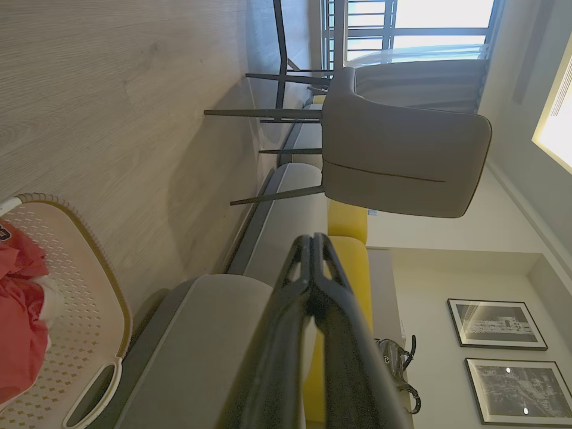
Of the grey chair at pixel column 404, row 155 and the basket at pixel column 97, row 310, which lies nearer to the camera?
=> the basket
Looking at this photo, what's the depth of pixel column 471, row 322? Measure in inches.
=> approx. 86.3 inches
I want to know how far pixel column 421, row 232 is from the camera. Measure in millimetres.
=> approx. 2649 millimetres
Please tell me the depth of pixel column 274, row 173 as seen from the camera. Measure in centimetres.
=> approx. 180.3 centimetres
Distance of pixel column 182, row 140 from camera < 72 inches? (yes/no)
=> yes
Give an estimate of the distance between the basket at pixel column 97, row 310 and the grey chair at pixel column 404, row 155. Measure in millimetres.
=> approx. 871 millimetres
